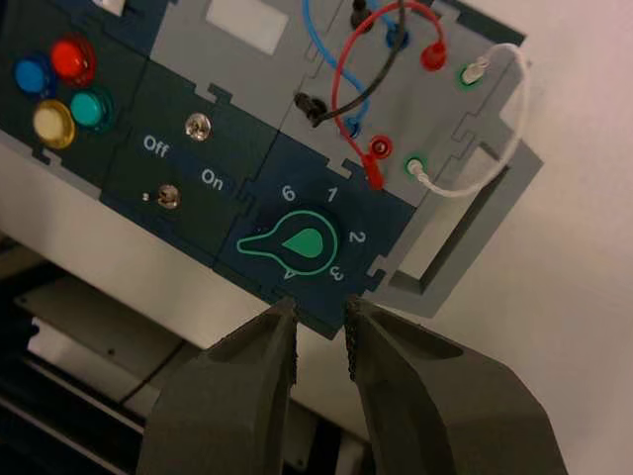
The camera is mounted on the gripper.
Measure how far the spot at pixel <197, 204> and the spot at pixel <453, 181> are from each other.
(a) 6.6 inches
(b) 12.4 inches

a

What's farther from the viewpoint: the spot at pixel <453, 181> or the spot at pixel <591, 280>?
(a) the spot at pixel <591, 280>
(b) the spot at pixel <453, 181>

a

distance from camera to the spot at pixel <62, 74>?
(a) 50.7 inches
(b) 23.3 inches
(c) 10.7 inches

c

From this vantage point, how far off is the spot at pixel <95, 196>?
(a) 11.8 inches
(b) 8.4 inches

a

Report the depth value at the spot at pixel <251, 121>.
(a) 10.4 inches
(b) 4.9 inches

a

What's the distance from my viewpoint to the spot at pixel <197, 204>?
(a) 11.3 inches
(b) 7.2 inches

a

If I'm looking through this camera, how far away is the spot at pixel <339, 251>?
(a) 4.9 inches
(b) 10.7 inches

b

